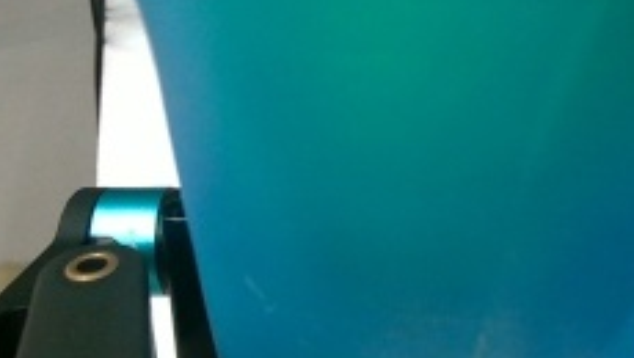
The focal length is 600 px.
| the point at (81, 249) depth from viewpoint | 78 millimeters |
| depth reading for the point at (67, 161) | 1430 millimeters |
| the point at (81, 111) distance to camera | 1544 millimeters |
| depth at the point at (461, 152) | 47 millimeters |
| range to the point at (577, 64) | 42 millimeters |
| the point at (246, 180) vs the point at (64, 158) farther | the point at (64, 158) |
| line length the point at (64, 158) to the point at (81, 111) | 165 millimeters |
